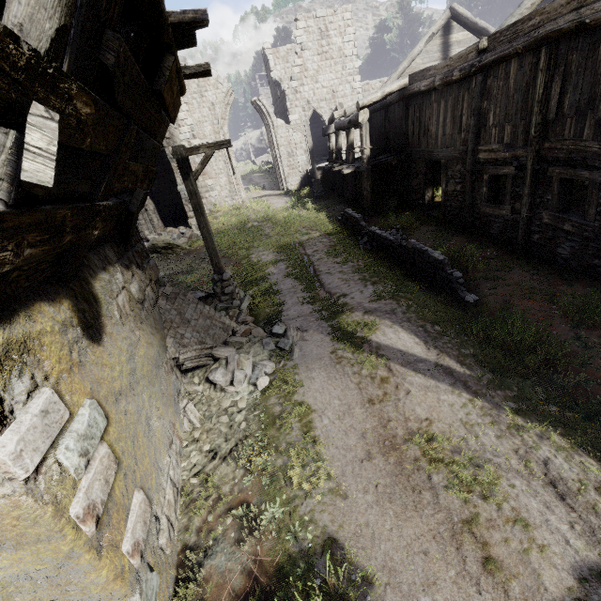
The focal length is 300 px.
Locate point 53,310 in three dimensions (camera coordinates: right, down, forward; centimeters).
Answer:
(-253, 10, 308)

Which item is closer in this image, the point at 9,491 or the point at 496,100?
the point at 9,491

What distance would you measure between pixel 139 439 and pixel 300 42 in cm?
2688

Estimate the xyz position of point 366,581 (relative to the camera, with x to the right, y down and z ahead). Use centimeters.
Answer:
(72, 305, 326)

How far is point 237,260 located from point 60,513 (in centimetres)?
1183

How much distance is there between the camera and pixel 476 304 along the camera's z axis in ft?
24.1

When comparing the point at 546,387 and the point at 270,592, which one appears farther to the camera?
the point at 546,387

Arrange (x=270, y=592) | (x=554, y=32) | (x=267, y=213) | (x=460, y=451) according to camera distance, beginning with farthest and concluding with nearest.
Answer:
1. (x=267, y=213)
2. (x=554, y=32)
3. (x=460, y=451)
4. (x=270, y=592)

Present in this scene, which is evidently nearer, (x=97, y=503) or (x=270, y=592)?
(x=97, y=503)

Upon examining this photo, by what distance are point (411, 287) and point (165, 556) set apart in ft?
25.2

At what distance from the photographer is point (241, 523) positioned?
13.7 feet

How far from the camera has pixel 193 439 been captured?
5594 millimetres

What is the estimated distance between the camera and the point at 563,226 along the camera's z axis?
7.75 m

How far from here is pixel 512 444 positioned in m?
4.23

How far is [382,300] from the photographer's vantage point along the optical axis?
26.6 feet

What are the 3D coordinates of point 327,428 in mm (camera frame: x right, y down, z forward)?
(445, 2131, 4996)

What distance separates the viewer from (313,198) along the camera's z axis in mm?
21266

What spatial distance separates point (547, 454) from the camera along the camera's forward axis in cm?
402

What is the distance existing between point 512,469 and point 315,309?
531 cm

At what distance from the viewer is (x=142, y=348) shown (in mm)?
5016

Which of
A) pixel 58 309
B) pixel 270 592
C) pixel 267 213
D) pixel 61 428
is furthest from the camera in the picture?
pixel 267 213

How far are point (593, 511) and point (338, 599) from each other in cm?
303

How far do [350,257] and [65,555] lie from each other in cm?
1011
